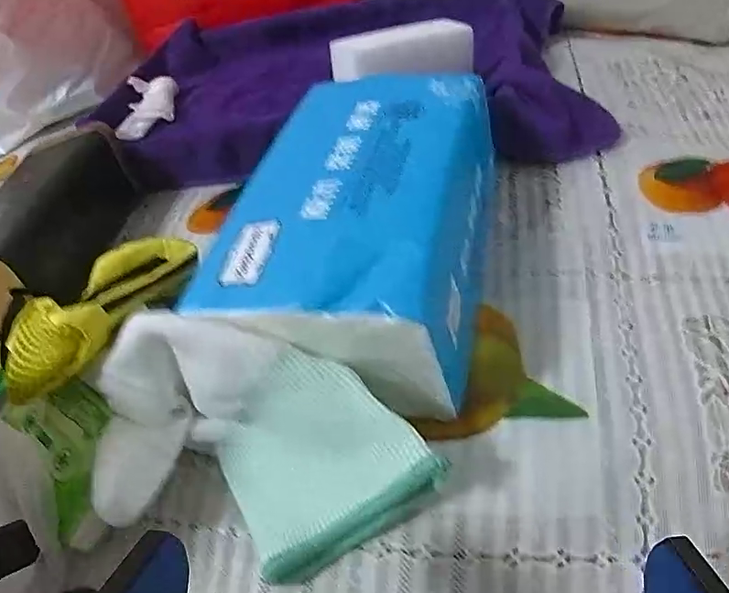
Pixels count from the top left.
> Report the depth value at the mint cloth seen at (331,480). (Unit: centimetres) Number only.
16.8
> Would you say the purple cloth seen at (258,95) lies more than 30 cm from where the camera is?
Yes.
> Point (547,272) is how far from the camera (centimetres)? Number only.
22.7
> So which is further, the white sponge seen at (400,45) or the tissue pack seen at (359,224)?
white sponge
